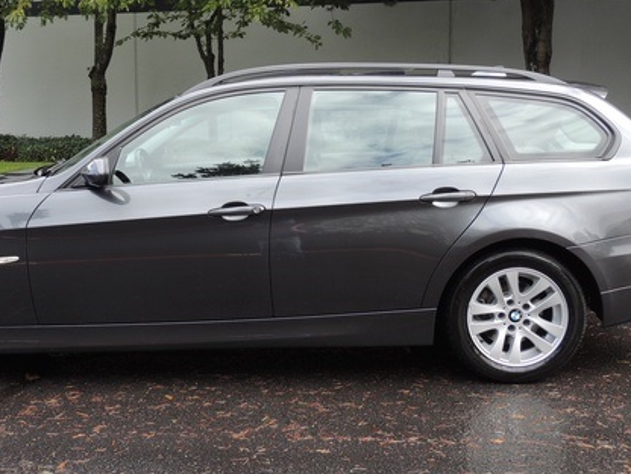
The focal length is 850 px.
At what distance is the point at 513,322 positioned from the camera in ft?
15.1

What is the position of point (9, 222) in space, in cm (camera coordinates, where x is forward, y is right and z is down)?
(431, -158, -7)

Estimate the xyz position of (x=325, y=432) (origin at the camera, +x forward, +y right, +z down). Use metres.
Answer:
(4.00, 0.04, 0.90)

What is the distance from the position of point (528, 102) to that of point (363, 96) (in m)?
0.94

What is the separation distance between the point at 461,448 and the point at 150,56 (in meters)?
16.4

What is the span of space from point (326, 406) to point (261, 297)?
2.09 ft

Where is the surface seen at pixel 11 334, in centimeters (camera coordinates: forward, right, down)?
(438, -159, 51)

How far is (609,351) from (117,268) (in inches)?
117

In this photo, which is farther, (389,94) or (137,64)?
(137,64)

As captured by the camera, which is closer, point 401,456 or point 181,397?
point 401,456

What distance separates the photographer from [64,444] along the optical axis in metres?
3.82

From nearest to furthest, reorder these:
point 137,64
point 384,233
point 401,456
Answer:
point 401,456 < point 384,233 < point 137,64

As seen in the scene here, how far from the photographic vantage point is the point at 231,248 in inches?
172

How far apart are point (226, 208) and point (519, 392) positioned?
1790mm

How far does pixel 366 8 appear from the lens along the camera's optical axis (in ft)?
57.9

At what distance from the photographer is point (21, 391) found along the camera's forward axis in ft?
14.7

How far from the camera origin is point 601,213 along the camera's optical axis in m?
4.61

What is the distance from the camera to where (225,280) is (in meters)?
4.38

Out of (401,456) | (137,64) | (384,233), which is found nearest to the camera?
(401,456)

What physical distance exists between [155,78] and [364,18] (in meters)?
4.89

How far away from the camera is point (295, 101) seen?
15.1ft

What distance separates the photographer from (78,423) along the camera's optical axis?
4.06m

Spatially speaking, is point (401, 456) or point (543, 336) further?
point (543, 336)
